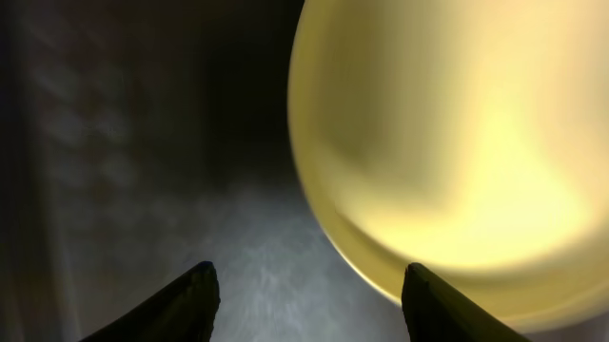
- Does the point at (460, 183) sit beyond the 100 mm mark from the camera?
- yes
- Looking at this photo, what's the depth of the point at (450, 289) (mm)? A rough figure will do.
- 75 mm
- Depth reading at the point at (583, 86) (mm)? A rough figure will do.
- 136 mm
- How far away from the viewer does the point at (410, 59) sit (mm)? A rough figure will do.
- 129 mm
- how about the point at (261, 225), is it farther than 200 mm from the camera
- no
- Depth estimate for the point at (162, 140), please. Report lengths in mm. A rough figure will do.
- 127 mm
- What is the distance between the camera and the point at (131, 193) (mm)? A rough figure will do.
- 130 mm
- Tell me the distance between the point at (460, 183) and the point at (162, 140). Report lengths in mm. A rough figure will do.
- 131 mm
